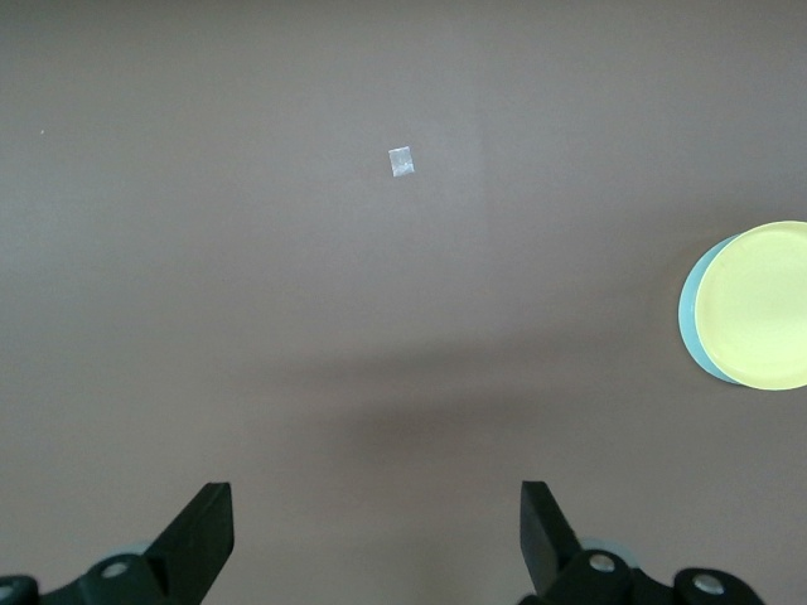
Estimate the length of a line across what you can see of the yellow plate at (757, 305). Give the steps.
True span ≈ 17.4 cm
Edges: (750, 230), (750, 386)
Apparent span = 386 - 230 = 156 px
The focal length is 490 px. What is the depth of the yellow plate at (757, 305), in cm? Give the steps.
Depth = focal length × true span / apparent span = 490 × 17.4 / 156 = 54.7 cm
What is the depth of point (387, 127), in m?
0.548
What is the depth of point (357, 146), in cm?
55.3
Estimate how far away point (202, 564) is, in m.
0.128
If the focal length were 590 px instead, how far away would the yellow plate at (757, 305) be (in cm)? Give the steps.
Depth = focal length × true span / apparent span = 590 × 17.4 / 156 = 65.8 cm
